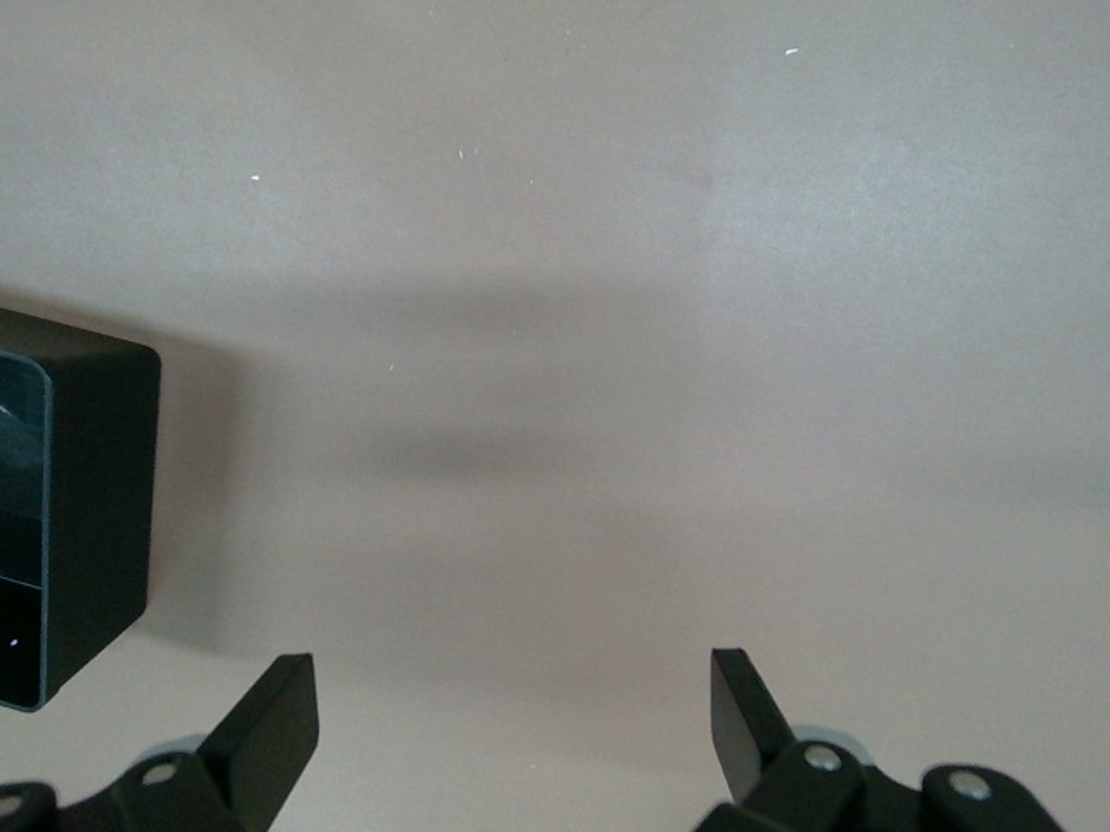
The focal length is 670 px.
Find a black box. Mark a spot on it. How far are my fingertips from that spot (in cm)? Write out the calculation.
Where the fingertips would meet: pixel (515, 663), depth ≈ 16.4 cm
Black box: pixel (78, 390), depth ≈ 38.5 cm
Forward = object depth − fingertip depth = 38.5 − 16.4 = 22.1 cm
Right of the fingertips ≈ -26.7 cm
Down from the fingertips ≈ -7.6 cm
Total distance = √(forward² + right² + down²) = √(22.1² + (-26.7)² + (-7.6)²) = 35.5 cm
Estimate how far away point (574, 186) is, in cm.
40.2
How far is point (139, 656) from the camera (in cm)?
52.8
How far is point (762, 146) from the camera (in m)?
0.383
